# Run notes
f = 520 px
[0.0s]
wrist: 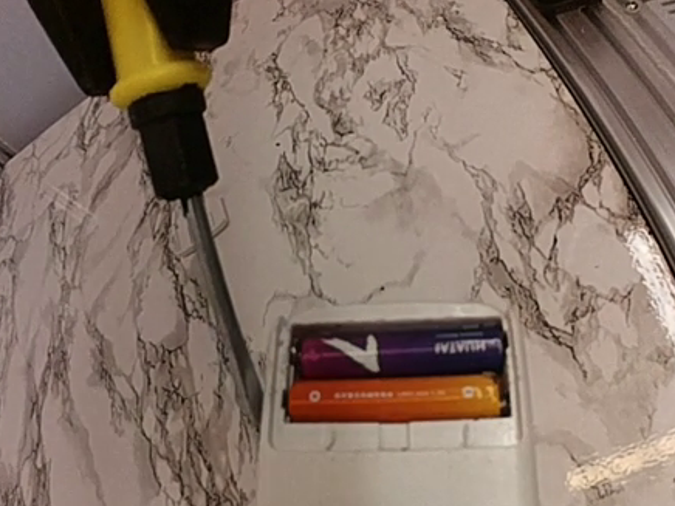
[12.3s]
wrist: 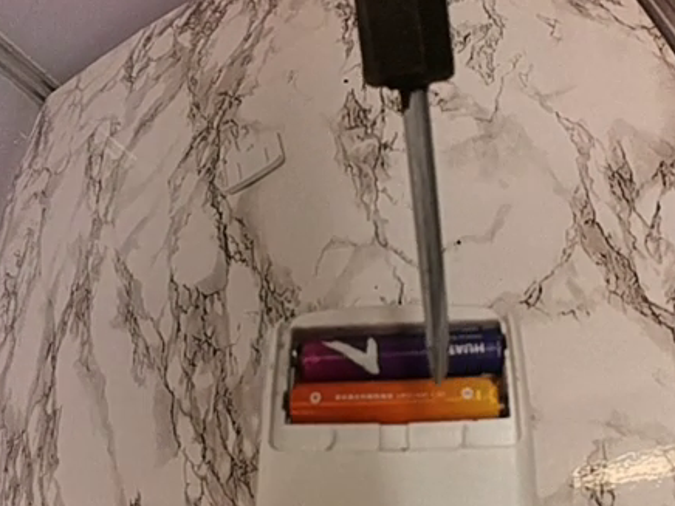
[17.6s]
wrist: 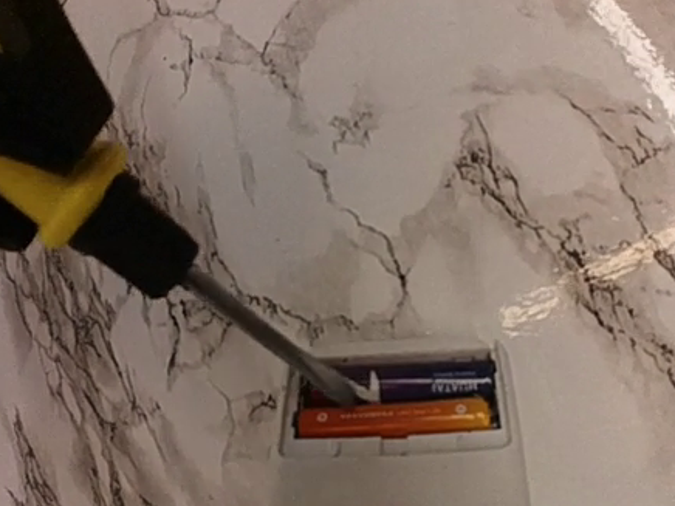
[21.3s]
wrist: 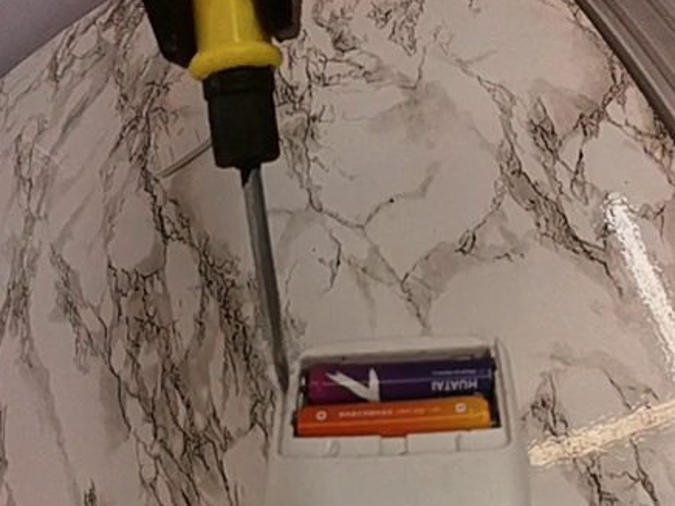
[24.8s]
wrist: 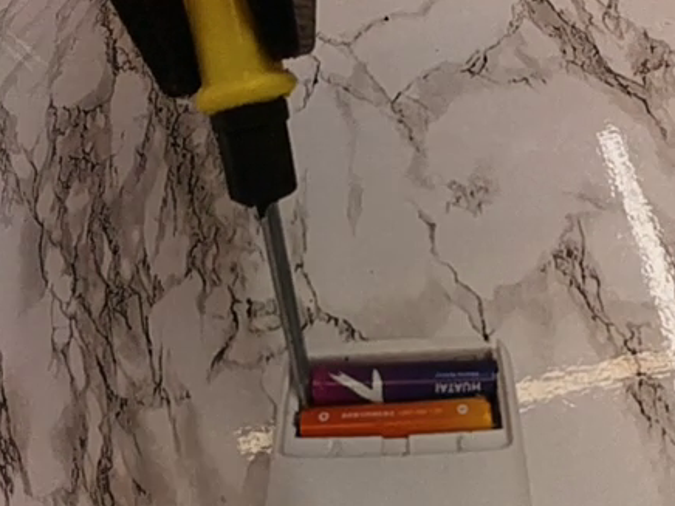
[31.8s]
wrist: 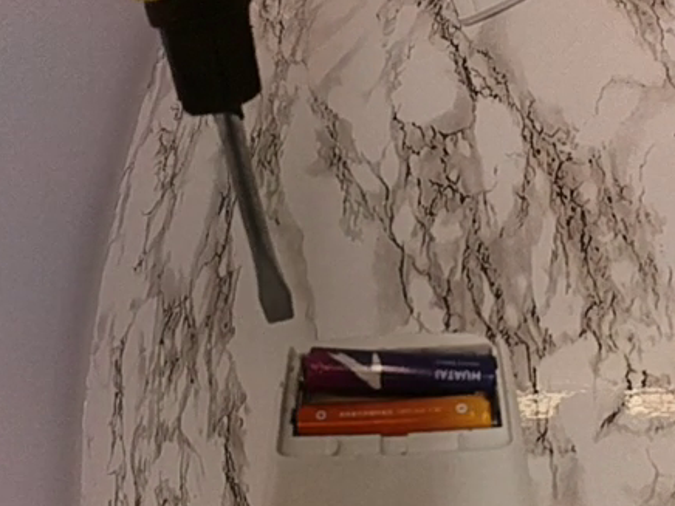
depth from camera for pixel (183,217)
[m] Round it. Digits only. 0.42
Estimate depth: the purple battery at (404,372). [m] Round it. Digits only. 0.11
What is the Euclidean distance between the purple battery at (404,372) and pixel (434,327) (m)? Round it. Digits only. 0.14
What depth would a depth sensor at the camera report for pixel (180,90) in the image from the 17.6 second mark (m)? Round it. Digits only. 0.20
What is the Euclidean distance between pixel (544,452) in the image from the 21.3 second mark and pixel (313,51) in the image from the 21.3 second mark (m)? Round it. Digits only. 0.30
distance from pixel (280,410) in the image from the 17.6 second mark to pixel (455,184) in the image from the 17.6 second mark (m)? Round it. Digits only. 0.08
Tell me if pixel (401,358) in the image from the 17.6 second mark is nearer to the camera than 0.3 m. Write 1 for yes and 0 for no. 1
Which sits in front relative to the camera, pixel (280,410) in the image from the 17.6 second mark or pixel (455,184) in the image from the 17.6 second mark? pixel (280,410) in the image from the 17.6 second mark
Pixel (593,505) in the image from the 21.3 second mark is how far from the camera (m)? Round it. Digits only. 0.18
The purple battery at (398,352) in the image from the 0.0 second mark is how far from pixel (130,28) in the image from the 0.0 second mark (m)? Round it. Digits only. 0.08
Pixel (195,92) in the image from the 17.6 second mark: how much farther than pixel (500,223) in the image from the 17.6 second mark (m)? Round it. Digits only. 0.06
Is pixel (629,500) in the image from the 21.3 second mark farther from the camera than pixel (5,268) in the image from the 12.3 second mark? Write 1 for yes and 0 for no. 0
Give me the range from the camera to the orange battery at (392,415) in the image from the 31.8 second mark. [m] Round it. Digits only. 0.11
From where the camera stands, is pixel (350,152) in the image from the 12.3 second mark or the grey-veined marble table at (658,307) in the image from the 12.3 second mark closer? grey-veined marble table at (658,307) in the image from the 12.3 second mark
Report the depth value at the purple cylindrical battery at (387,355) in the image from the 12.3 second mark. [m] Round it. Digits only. 0.11
